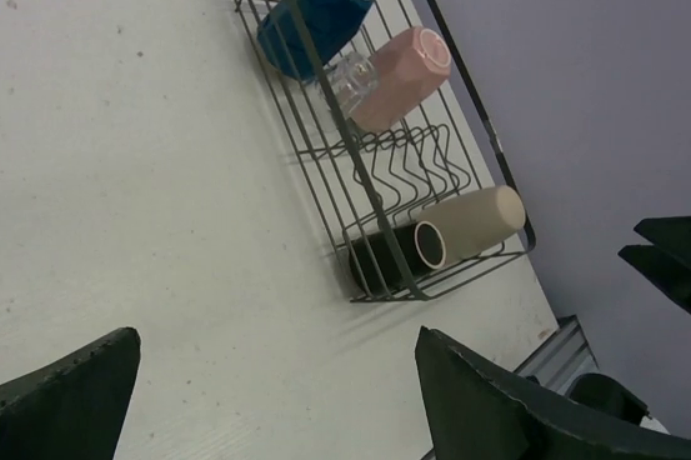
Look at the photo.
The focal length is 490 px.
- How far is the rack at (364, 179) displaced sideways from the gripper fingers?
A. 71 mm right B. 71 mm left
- A. 71 mm right
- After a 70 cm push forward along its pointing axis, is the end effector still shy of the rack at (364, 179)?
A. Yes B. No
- B. No
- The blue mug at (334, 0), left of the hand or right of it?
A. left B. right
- B. right
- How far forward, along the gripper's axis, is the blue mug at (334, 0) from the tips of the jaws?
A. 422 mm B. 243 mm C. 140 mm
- A. 422 mm
